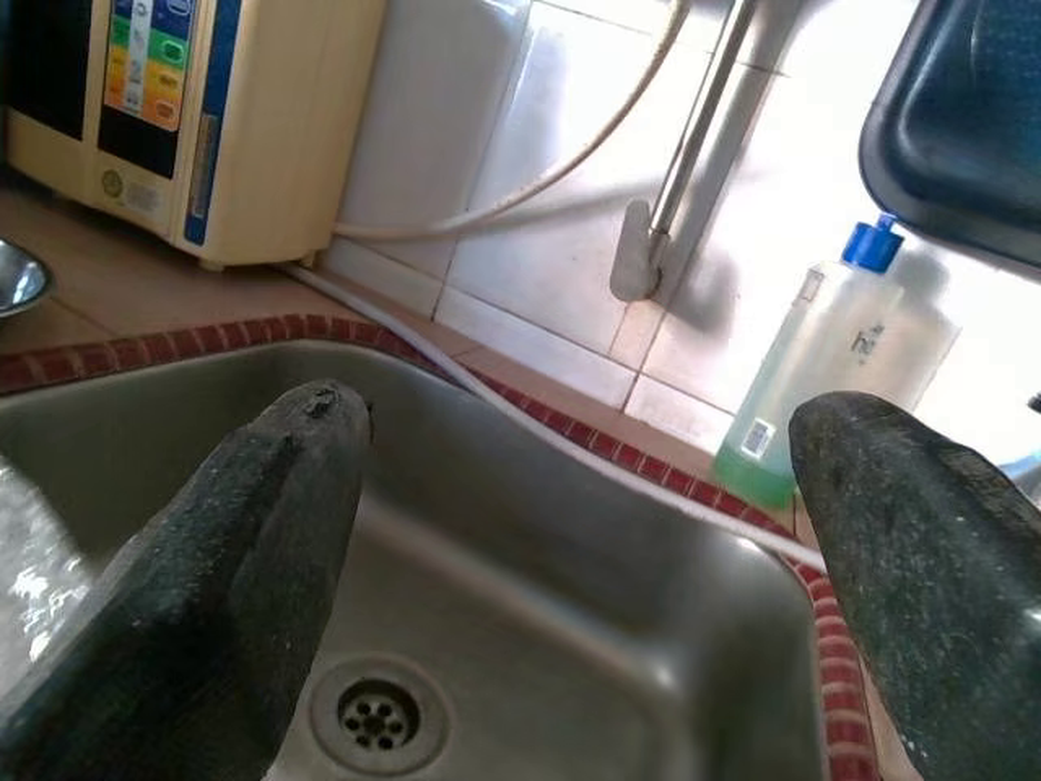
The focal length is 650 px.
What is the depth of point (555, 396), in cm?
52.8
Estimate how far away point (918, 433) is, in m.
0.079
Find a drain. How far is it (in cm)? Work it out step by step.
Location: (378, 715)
Edges: (311, 716), (446, 716)
Size in pixels = 446 − 311 = 135 px
True size ≈ 8.4 cm
Depth = focal length × true size / size in pixels = 650 × 8.4 / 135 = 40.4 cm
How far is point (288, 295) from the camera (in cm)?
52.2
